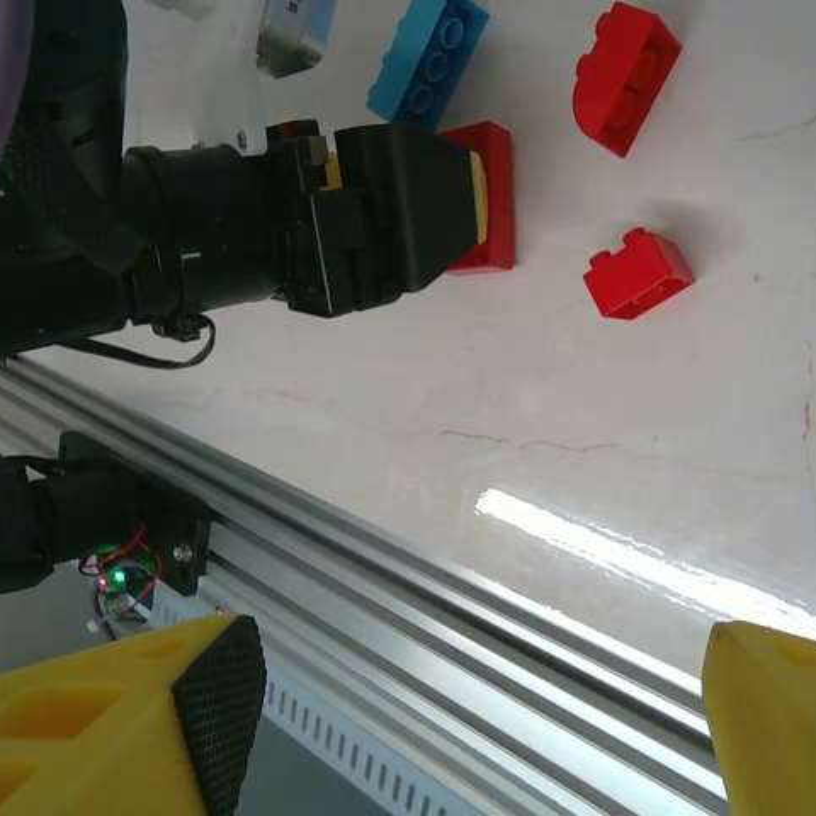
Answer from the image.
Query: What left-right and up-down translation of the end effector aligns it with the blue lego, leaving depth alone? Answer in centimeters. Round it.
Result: 2 cm to the left, then 8 cm up
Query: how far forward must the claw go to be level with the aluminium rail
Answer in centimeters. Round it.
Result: 21 cm
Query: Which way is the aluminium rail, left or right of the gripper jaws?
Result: left
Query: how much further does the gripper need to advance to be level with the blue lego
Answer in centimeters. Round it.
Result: 28 cm
